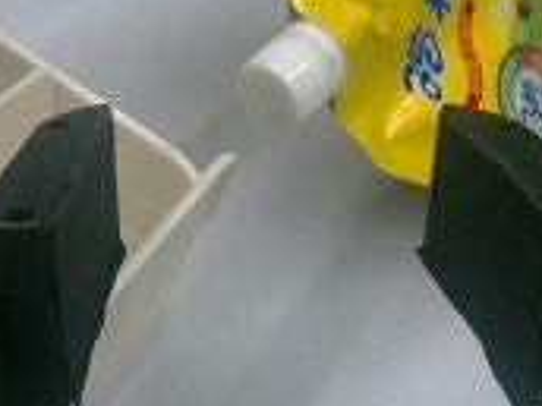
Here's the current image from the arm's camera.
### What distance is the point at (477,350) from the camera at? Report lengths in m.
roughly 0.239m

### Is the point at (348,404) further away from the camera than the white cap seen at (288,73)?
yes

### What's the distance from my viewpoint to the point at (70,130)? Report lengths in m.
roughly 0.098m

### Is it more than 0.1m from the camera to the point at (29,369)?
no

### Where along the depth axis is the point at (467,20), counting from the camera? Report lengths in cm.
roughly 22.1cm

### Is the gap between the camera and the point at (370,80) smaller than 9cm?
no

